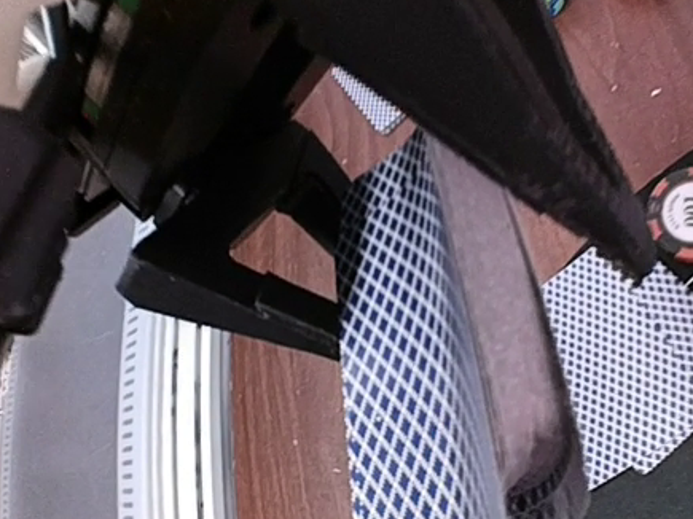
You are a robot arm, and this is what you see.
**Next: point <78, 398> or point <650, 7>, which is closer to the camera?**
point <650, 7>

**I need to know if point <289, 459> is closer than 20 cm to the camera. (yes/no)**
no

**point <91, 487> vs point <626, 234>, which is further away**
point <91, 487>

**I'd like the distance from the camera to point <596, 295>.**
20.3 cm

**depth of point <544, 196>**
7.4 cm

